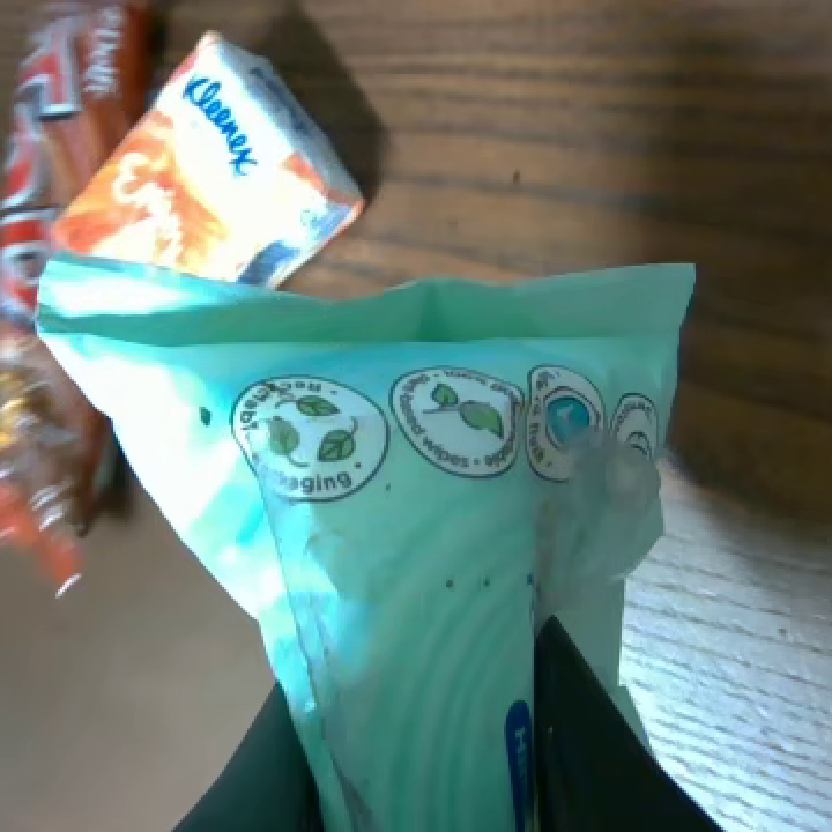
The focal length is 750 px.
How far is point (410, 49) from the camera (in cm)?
18.3
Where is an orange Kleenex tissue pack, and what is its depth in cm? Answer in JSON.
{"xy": [218, 199], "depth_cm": 17.6}
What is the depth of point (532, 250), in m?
0.171
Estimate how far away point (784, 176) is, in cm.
14.5
